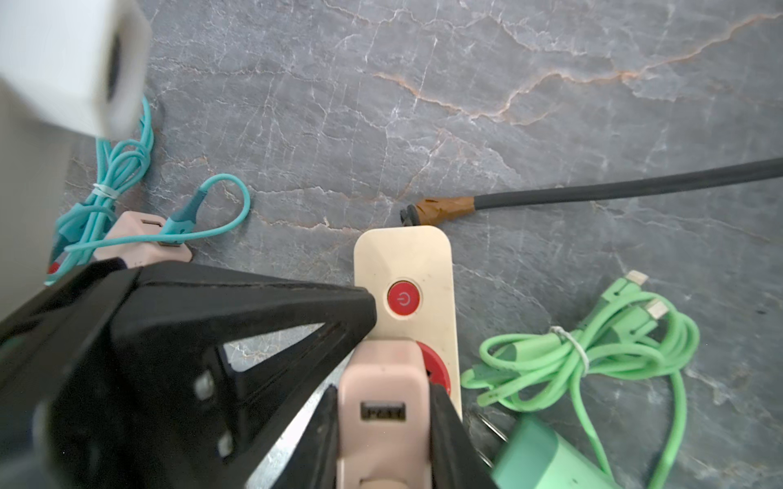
Q1. How far should the beige power strip at <401, 257> move left/right, up/down and forward/back, in the camera's frame, to reach where the red button at <403, 298> is?
A1. Right by 1 millimeter / down by 17 millimeters / back by 2 millimeters

Q2. Would the gripper, opening to 30 millimeters, be too small for the red button? (yes/no)
A2. No

